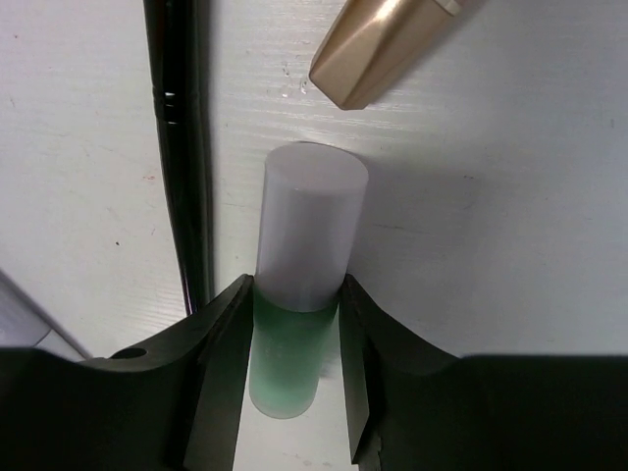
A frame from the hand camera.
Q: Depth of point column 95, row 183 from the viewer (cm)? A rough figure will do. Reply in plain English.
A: Point column 95, row 183 sits 16 cm from the camera.
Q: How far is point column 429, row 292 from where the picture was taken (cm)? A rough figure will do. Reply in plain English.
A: The range from the camera to point column 429, row 292 is 14 cm.
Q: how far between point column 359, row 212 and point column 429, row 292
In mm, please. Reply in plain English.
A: Measured in 3D, the distance from point column 359, row 212 to point column 429, row 292 is 44 mm.
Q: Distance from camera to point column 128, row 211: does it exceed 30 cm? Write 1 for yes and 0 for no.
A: 0
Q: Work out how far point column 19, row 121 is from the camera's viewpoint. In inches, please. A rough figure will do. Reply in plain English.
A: The distance between the lens and point column 19, row 121 is 6 in.
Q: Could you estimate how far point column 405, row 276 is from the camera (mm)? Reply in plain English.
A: From where the picture was taken, point column 405, row 276 is about 141 mm away.
